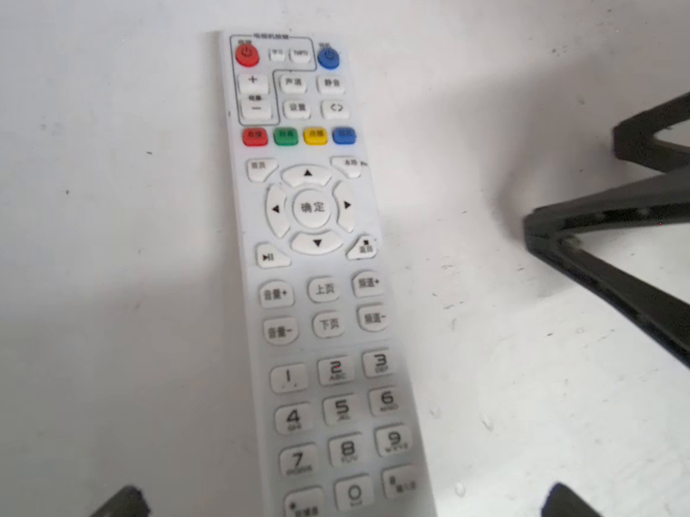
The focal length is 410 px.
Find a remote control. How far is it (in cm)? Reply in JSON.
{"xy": [350, 511], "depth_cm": 11.2}
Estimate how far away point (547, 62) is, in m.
0.204
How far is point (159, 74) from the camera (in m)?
0.155
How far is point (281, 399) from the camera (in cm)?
11.6
